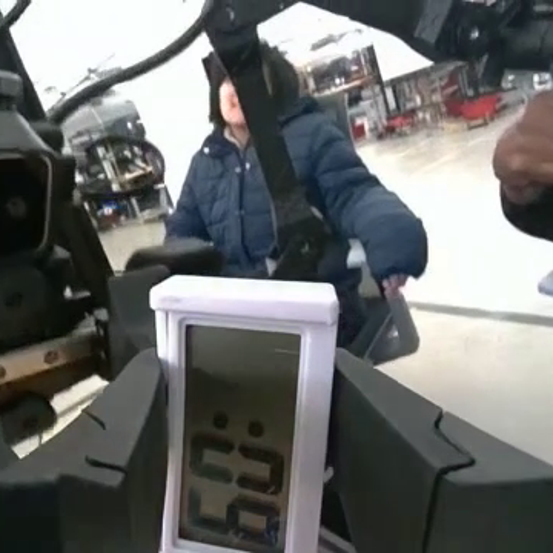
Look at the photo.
What's the distance to the small white digital clock from the camera position, in cm? A rough figure will do. -> 9 cm
